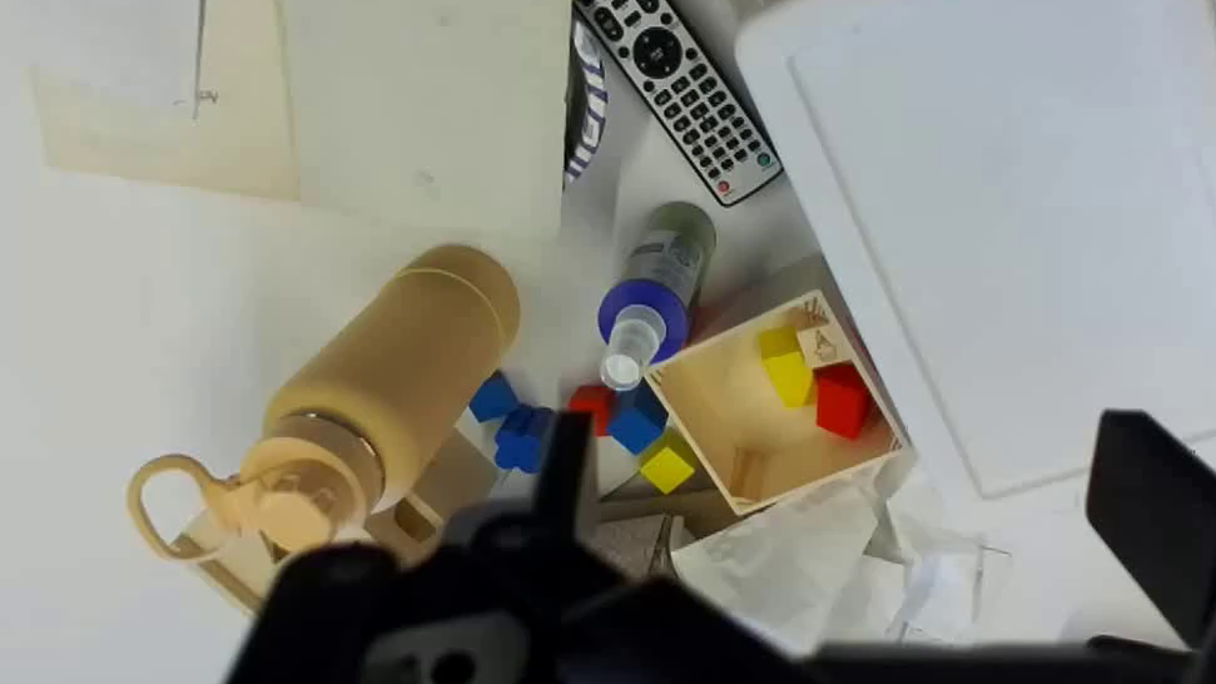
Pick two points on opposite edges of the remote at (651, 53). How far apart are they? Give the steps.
Actual size ≈ 4.7 cm
Edge pixels: (624, 73), (687, 28)
Size in the image = √((687 - 624)² + (73 - 28)²) = 77 px
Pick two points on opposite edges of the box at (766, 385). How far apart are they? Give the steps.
Actual size ≈ 14.4 cm
Edge pixels: (727, 301), (812, 485)
Size in the image = √((812 - 727)² + (485 - 301)²) = 203 px
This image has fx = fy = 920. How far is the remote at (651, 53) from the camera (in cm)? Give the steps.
Distance from the camera = focal length · actual size / size in the image = 920 · 4.7 / 77 = 56.2 cm
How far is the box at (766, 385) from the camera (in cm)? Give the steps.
Distance from the camera = focal length · actual size / size in the image = 920 · 14.4 / 203 = 65.3 cm
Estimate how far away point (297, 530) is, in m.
0.466
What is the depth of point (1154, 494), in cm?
13.9
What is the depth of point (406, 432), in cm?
51.3
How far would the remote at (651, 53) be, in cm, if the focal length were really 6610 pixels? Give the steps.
Distance from the camera = focal length · actual size / size in the image = 6610 · 4.7 / 77 = 403.5 cm
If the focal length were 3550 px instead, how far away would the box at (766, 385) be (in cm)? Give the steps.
Distance from the camera = focal length · actual size / size in the image = 3550 · 14.4 / 203 = 251.8 cm
